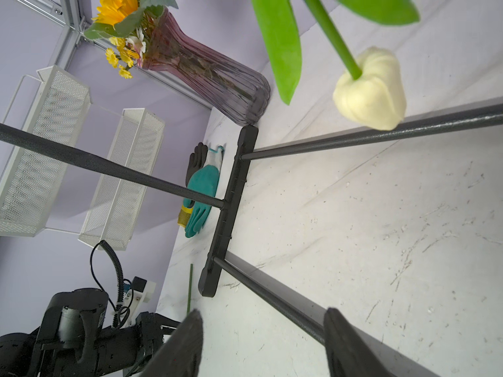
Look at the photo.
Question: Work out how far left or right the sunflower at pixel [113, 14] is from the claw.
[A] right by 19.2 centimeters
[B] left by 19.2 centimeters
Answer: [B] left by 19.2 centimeters

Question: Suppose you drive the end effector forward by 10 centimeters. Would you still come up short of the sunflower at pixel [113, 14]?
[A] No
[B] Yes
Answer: [B] Yes

